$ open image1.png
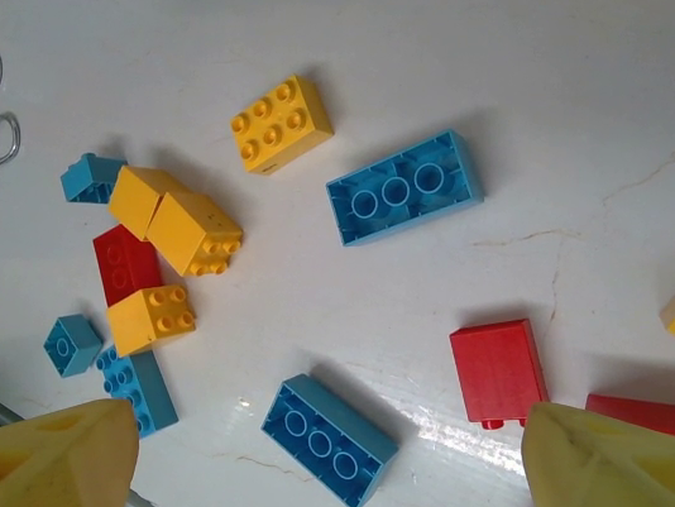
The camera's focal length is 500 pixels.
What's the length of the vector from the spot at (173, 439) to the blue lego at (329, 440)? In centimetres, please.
13.9 centimeters.
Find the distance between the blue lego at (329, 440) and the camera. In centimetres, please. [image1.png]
24.2 centimeters.
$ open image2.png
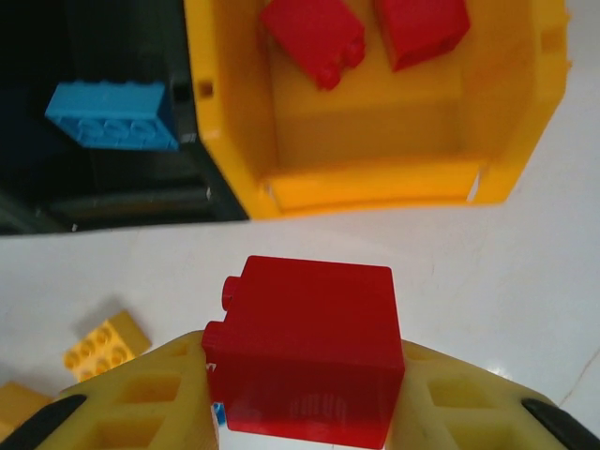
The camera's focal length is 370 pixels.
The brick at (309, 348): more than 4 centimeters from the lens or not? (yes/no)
Yes.
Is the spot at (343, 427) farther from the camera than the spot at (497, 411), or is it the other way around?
The spot at (343, 427).
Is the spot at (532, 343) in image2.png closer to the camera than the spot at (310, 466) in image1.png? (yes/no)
Yes.
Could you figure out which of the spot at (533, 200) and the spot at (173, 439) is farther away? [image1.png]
The spot at (173, 439).
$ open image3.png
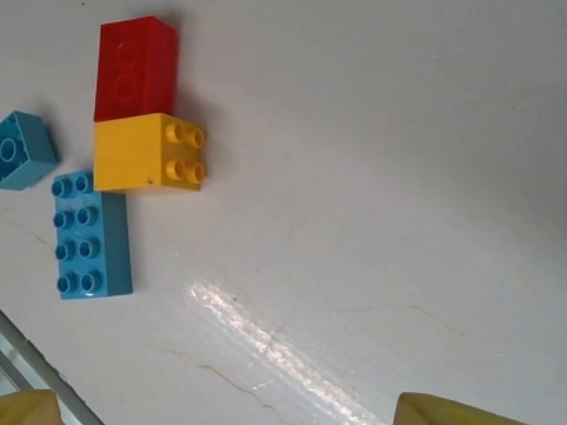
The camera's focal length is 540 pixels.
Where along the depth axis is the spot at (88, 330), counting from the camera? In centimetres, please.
27.8 centimeters.
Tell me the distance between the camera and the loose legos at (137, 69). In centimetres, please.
24.6 centimeters.
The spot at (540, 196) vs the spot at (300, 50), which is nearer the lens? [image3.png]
The spot at (540, 196).
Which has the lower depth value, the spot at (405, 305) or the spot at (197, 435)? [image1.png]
The spot at (405, 305).
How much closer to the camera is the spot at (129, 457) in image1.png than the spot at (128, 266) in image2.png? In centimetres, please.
15.1 centimeters.
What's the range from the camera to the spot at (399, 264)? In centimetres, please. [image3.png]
21.7 centimeters.
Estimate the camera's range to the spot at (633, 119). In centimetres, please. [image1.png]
19.4 centimeters.
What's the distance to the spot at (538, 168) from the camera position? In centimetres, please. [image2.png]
18.8 centimeters.
